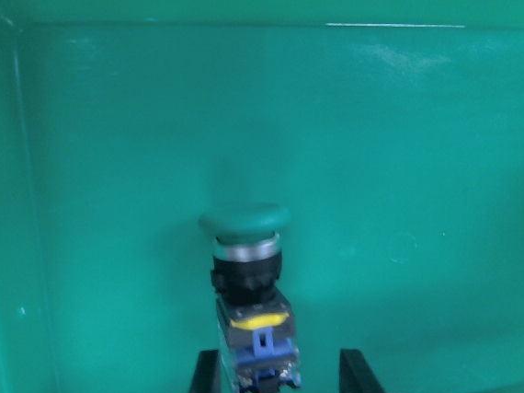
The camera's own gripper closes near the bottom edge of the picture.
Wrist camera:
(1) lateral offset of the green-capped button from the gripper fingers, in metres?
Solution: 0.017 left
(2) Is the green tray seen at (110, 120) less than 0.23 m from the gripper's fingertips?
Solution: Yes
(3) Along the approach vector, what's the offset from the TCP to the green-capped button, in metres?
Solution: 0.028
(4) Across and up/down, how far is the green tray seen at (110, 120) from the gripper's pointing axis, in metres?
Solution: 0.072 left, then 0.100 up
